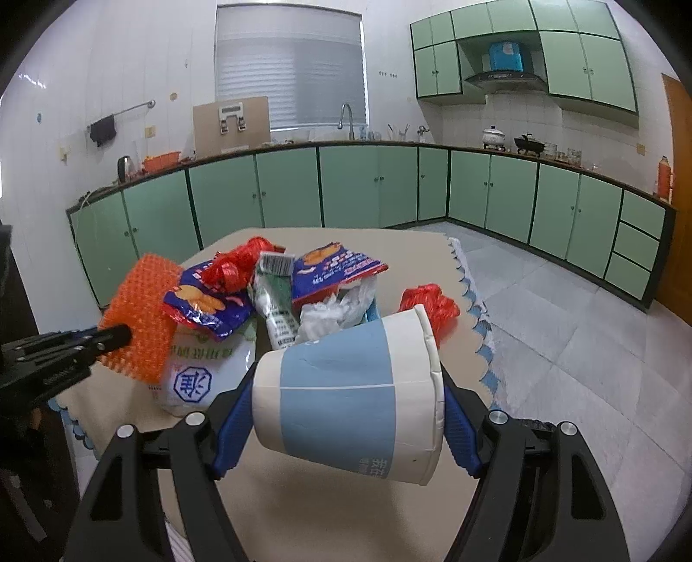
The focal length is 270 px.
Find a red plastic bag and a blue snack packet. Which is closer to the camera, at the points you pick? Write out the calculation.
Red plastic bag: at (440, 309), depth ≈ 25.6 cm
Blue snack packet: at (195, 305), depth ≈ 21.1 cm
Compare the depths: 21.1 < 25.6
Closer to the camera: blue snack packet
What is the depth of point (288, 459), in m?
0.16
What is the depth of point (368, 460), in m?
0.09
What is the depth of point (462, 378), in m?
0.21
